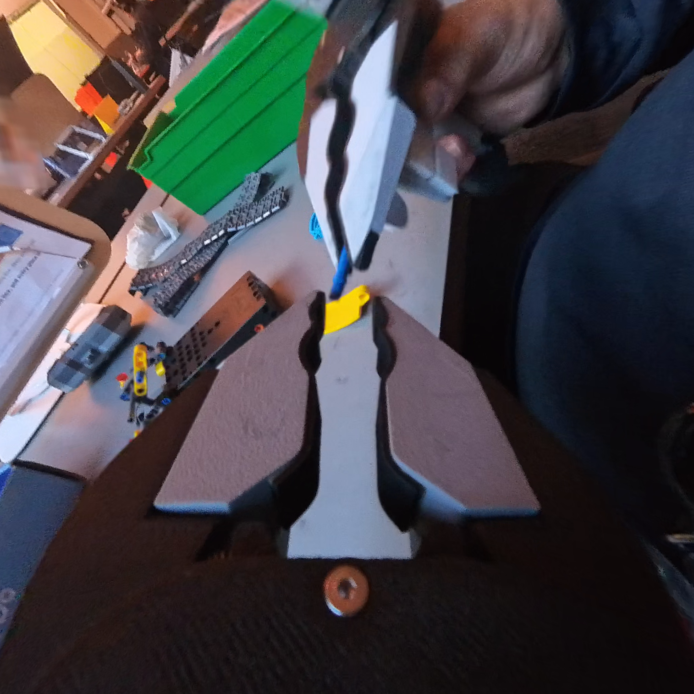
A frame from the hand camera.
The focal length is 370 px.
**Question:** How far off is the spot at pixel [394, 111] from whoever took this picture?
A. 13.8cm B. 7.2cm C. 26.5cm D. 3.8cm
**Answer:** A

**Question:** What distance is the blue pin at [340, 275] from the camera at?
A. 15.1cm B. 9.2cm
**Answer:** A

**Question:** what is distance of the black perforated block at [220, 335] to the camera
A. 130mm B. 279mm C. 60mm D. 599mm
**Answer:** B

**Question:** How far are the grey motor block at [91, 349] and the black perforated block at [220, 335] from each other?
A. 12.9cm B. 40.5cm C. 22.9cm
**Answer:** C

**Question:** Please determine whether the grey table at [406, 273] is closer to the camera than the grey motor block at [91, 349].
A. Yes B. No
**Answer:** A

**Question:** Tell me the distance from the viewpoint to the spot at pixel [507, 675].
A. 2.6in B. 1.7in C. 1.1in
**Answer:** B

